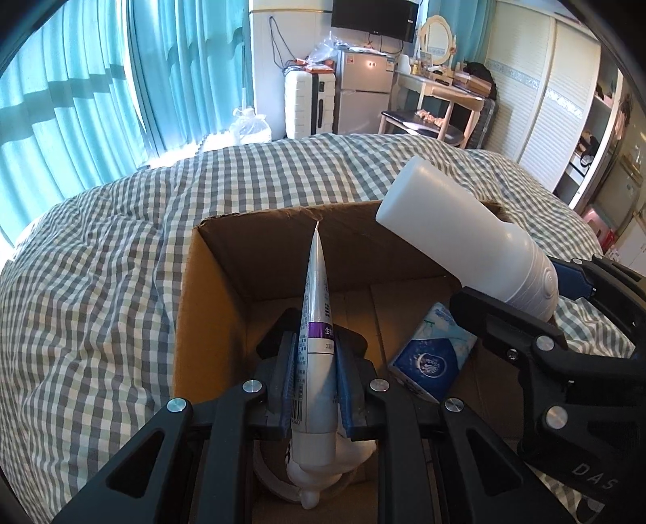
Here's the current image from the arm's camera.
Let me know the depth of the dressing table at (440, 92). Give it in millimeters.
878 millimeters
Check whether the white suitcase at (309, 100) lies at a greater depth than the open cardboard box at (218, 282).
yep
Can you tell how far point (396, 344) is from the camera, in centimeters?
19.9 centimeters
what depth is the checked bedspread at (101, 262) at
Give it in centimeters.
22.7 centimeters
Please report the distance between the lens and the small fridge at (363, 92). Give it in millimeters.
1352 millimeters
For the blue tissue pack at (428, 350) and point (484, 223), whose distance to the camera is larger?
the blue tissue pack at (428, 350)
